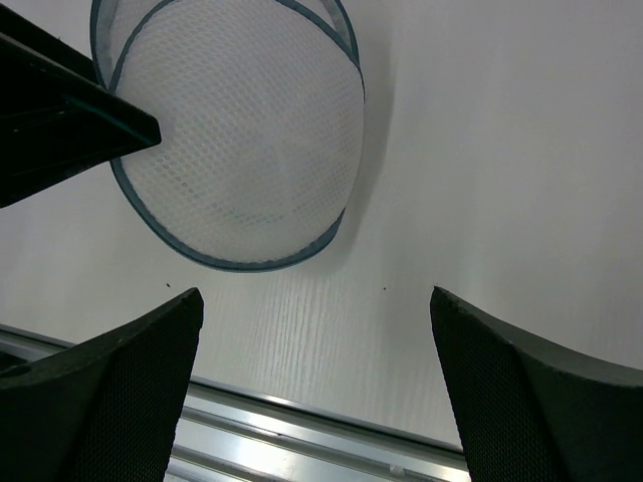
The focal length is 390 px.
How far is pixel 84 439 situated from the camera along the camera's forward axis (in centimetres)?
7.5

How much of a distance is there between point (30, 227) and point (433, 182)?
0.369m

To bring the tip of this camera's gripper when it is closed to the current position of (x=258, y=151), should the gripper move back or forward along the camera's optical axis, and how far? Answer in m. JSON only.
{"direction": "forward", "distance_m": 0.065}

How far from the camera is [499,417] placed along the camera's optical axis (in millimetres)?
93

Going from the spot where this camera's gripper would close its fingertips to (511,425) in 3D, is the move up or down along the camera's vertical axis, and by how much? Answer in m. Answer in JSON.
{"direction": "down", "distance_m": 0.020}

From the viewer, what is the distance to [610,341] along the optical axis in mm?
238

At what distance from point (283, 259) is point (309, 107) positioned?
0.298 feet

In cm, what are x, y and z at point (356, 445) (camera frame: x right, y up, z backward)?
(2.5, -13.9, -26.8)

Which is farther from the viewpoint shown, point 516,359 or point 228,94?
point 228,94

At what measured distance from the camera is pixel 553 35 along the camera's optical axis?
0.886ft

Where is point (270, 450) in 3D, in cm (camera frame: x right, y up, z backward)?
(-3.5, -15.1, -28.3)

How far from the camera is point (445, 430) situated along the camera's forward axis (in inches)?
10.06

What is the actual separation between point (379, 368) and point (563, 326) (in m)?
0.120

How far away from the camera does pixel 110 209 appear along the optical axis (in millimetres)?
348

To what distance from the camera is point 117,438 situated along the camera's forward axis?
0.086 meters

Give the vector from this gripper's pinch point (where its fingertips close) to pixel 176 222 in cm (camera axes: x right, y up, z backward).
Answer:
(-7.4, 3.1, -5.8)

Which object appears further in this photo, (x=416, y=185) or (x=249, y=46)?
(x=416, y=185)

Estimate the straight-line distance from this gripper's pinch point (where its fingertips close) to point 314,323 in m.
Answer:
0.143

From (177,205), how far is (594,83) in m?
0.277

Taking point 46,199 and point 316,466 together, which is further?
point 46,199

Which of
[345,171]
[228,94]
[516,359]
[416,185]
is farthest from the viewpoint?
[416,185]

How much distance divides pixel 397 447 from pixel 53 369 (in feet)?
0.790

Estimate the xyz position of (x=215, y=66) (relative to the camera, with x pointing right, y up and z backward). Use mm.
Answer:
(-53, 89, -199)

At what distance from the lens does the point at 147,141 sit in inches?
7.00

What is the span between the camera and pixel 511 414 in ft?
0.286

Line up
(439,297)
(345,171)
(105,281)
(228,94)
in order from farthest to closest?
(105,281) → (345,171) → (228,94) → (439,297)

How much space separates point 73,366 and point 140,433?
30 mm
